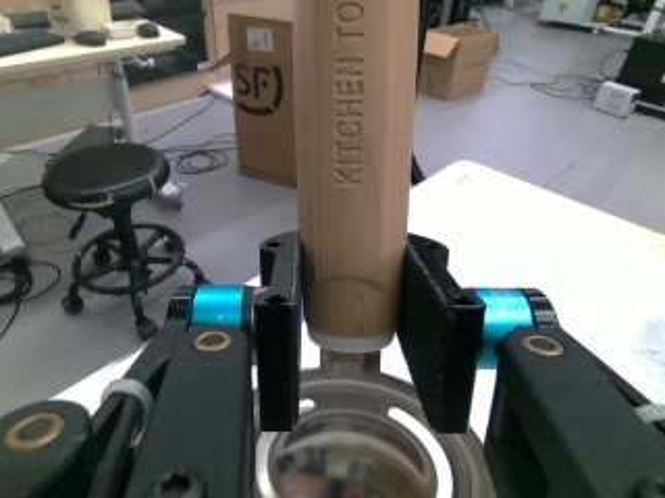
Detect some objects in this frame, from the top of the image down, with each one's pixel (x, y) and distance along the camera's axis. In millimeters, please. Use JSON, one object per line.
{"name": "black computer mouse", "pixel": [150, 30], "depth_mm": 1453}
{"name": "black computer mouse", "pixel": [86, 38], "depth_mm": 1364}
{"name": "cardboard box", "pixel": [260, 52], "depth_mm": 1703}
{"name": "cardboard box", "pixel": [456, 59], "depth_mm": 2836}
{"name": "white power adapter box", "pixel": [614, 98], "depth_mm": 2868}
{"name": "black round stool", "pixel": [109, 181], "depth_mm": 1115}

